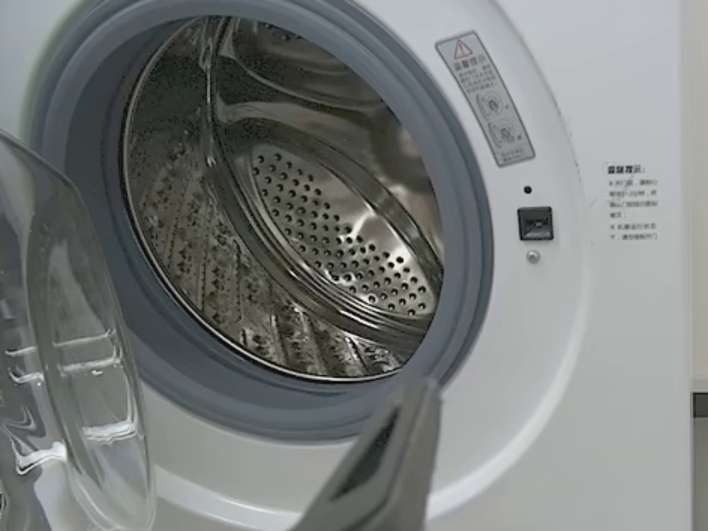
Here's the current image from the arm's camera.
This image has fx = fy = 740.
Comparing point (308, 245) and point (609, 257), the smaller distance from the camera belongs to point (609, 257).
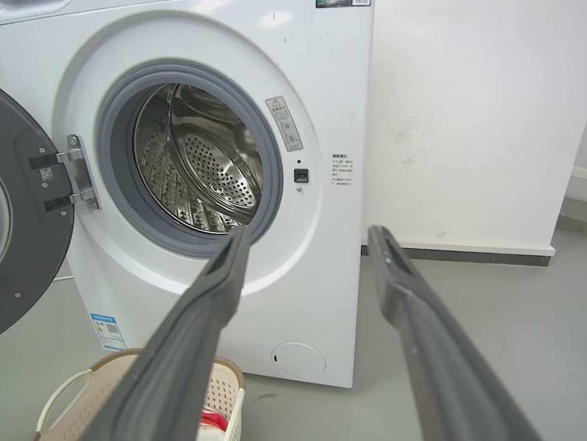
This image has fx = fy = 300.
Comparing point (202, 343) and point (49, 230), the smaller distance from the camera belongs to point (202, 343).
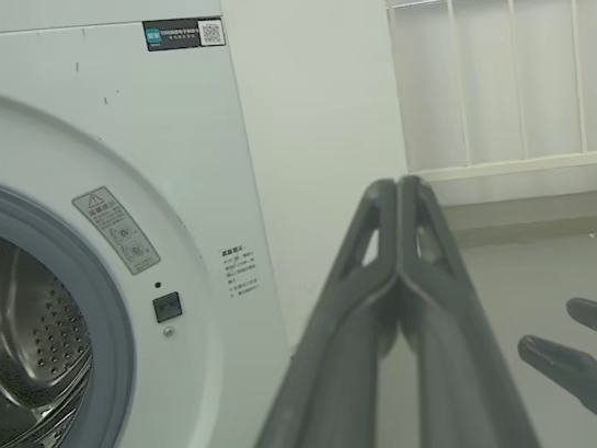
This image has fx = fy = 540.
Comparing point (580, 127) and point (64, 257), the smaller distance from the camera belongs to point (64, 257).
